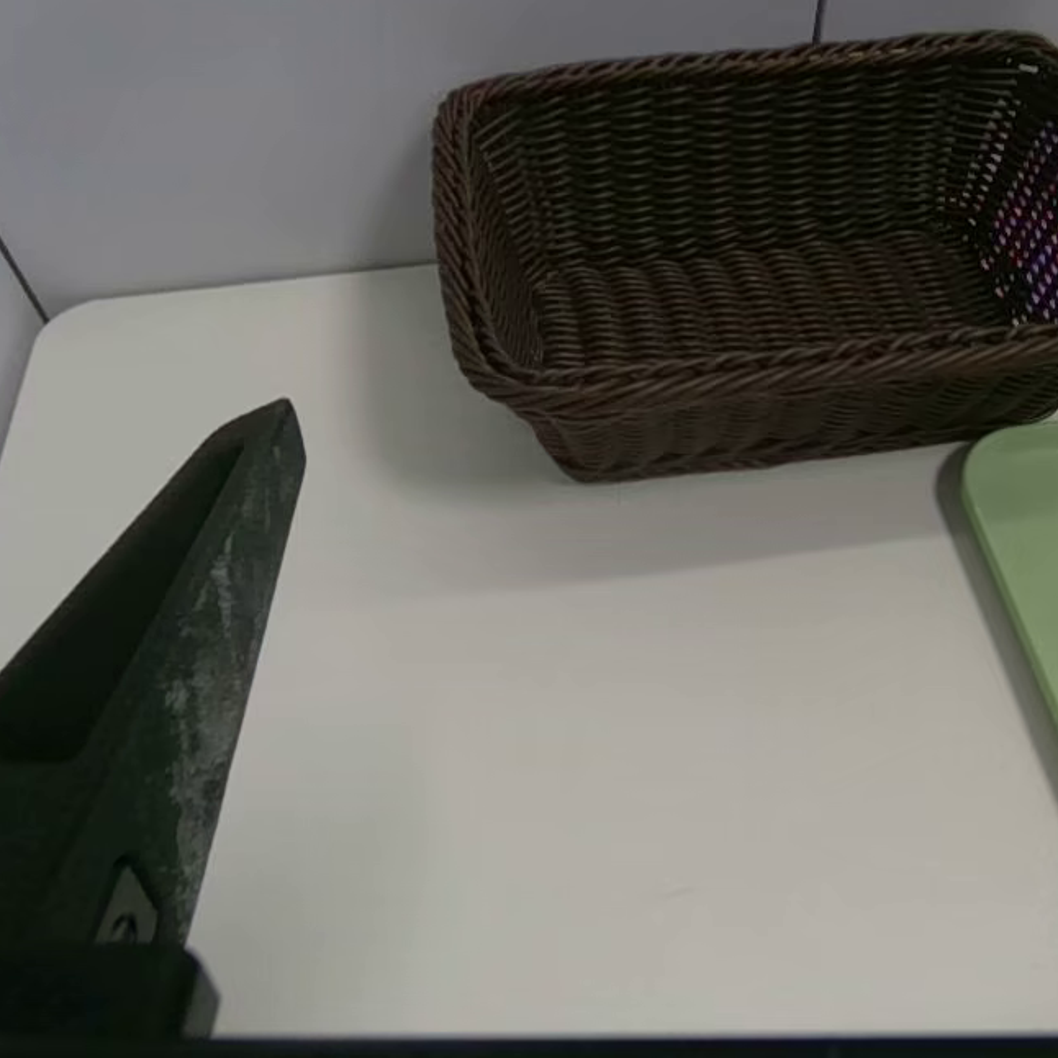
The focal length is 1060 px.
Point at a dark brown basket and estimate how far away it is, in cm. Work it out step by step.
Position in the image: (818, 249)
Edges: (810, 44), (849, 453)
Span in the image = √((849 - 810)² + (453 - 44)²) = 411 px
Real span ≈ 19.4 cm
Distance = focal length · real span / span in the image = 1060 · 19.4 / 411 = 50.0 cm
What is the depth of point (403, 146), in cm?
51.1
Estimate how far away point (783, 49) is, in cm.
49.4
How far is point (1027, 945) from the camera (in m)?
0.34
